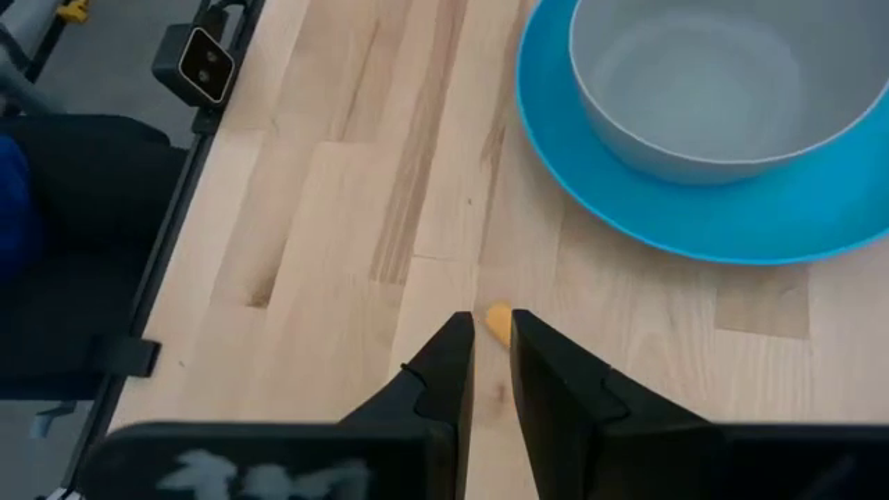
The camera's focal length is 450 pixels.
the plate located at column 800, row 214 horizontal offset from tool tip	Right by 7.5in.
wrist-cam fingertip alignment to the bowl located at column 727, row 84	Right by 6.7in and up by 2.2in.
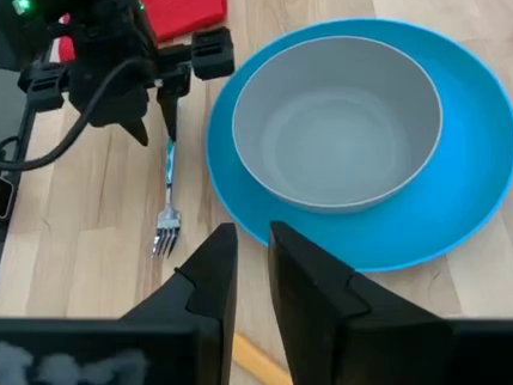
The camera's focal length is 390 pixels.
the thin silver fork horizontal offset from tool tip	Left by 2.1in.
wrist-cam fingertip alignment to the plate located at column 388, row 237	Right by 4.9in and down by 3.8in.
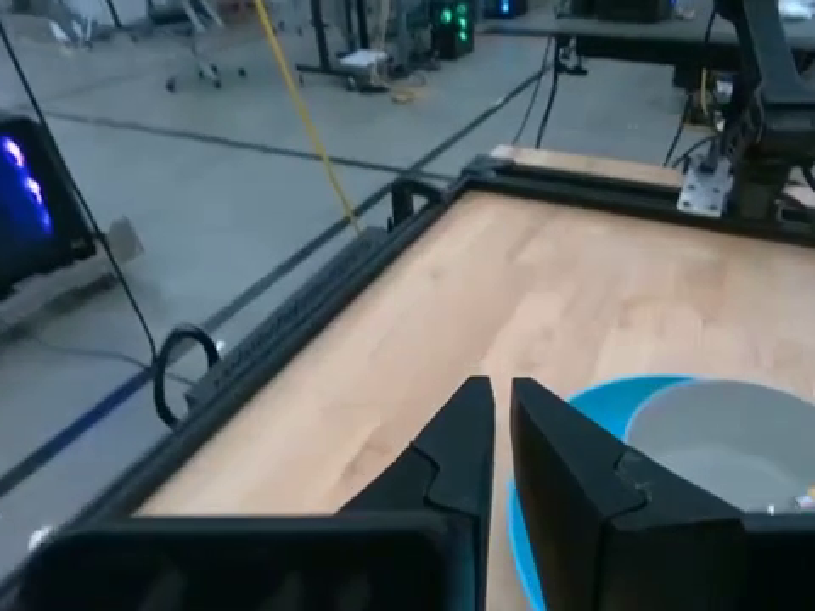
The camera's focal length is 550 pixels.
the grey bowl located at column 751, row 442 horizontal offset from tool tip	Right by 7.5in.
